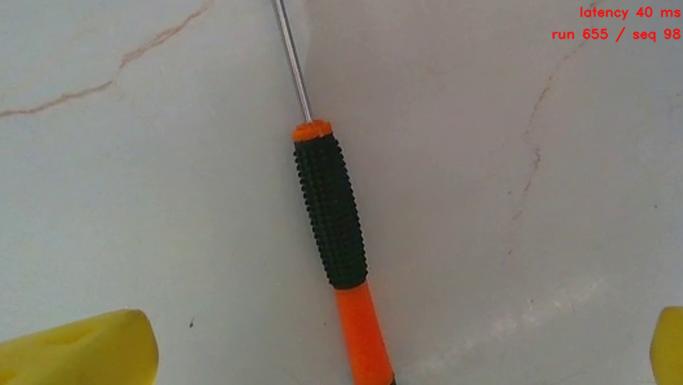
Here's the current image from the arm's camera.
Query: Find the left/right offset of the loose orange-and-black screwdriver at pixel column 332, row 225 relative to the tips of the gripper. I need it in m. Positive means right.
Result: -0.019
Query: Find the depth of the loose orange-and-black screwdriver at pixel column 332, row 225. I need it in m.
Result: 0.138
